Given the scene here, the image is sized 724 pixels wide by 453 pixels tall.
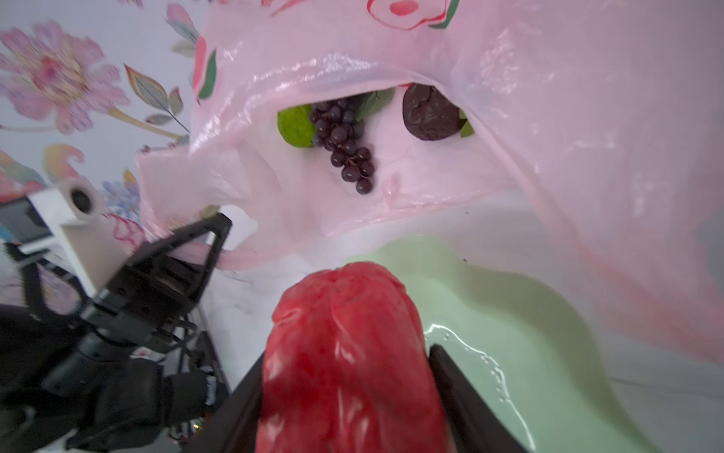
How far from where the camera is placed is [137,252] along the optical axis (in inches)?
8.55

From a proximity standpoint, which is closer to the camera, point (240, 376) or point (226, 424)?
point (226, 424)

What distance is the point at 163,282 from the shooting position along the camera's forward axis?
0.723ft

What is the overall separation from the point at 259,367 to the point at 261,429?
0.050 ft

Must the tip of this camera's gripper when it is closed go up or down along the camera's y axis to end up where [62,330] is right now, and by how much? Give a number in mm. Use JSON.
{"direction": "down", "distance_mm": 42}

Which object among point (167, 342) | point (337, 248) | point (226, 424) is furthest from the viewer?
point (337, 248)

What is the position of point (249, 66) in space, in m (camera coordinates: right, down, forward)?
(-0.068, -0.093, 0.169)

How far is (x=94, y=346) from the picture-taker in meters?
0.216

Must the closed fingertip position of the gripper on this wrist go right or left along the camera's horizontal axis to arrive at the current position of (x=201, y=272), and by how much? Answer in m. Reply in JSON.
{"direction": "left", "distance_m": 0.138}

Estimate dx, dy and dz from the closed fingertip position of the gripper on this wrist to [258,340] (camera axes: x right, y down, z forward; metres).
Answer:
(-0.133, 0.119, 0.270)

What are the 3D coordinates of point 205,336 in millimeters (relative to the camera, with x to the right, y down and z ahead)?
(-266, 207, 461)

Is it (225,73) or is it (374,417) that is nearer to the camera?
(374,417)

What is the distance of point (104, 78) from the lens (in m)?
0.438

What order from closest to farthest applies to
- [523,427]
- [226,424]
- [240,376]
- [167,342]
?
[226,424] → [523,427] → [167,342] → [240,376]

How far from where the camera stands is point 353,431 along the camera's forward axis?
0.063 m

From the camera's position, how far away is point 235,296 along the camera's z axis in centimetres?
43.8

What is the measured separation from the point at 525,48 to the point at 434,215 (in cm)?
15.0

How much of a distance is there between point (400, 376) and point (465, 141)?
0.712 feet

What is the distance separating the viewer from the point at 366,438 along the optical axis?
6.2cm

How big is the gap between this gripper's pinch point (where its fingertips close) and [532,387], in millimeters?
142

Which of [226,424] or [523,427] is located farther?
[523,427]

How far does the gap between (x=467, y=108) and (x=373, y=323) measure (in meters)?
0.102

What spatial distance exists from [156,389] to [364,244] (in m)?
0.325

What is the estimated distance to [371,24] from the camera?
143 mm

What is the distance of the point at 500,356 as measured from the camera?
0.576 ft

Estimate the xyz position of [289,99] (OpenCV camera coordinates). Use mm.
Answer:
(-40, -68, 161)

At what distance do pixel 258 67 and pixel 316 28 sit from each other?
0.045 meters
